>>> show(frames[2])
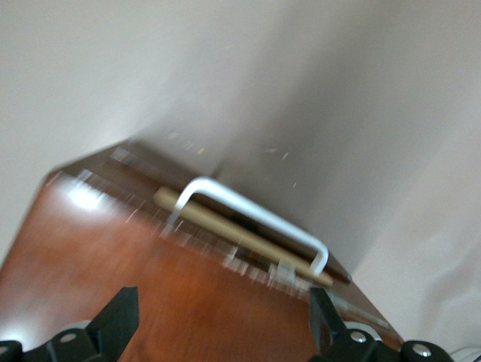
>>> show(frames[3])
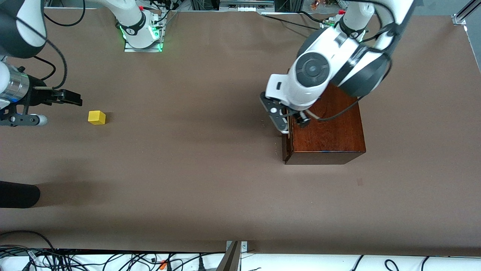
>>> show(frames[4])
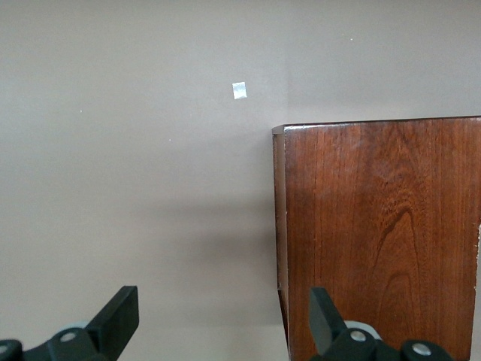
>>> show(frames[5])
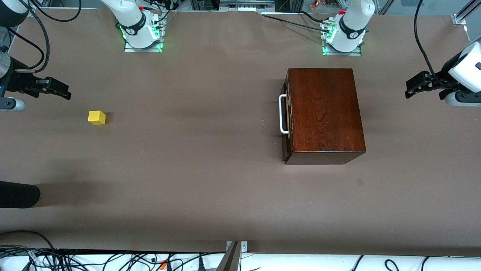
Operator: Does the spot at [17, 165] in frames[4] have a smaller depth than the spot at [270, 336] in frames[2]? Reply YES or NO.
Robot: NO
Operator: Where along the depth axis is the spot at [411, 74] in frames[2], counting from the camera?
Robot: 430 millimetres
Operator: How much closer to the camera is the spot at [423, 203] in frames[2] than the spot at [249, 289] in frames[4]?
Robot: 136 millimetres
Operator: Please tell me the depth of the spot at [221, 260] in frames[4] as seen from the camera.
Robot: 614 millimetres
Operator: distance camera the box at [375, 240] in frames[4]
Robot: 385 millimetres
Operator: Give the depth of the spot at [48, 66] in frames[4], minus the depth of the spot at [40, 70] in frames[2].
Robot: 192 millimetres
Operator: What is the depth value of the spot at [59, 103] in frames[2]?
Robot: 378 millimetres
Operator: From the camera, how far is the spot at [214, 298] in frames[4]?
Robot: 629 millimetres
